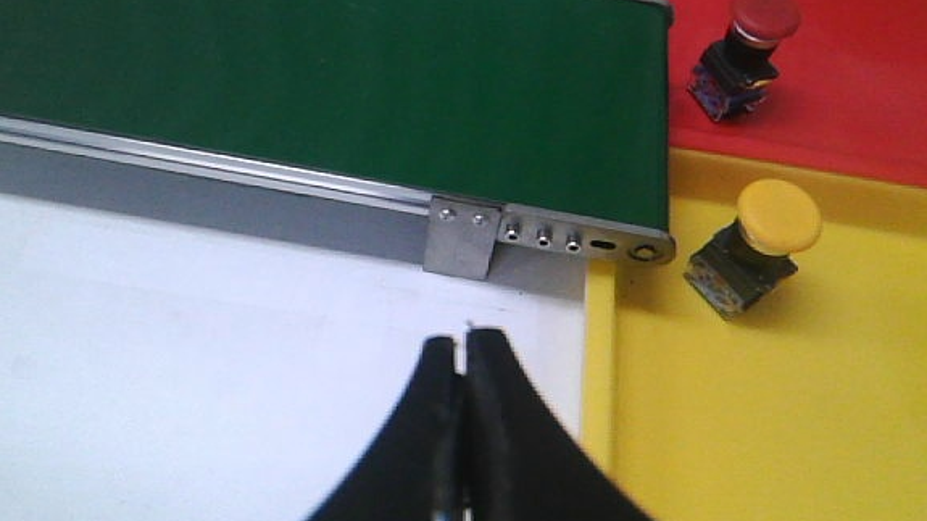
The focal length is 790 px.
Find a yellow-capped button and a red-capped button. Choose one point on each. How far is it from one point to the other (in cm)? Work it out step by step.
Yellow-capped button: at (779, 216), depth ~ 36.1 cm
Red-capped button: at (764, 15), depth ~ 43.3 cm
Gap across the image ~ 10.8 cm
Depth gap = 43.3 - 36.1 = 7.2 cm
Total distance = sqrt(gap across the image**2 + depth gap**2) = sqrt(10.8**2 + 7.2**2) = 13.0 cm
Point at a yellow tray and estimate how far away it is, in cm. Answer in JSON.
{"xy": [797, 434], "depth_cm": 38.1}
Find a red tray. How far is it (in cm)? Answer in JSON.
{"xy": [872, 99], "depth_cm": 51.1}
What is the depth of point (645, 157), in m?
0.382
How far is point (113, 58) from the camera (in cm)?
38.6
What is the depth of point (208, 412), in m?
0.365
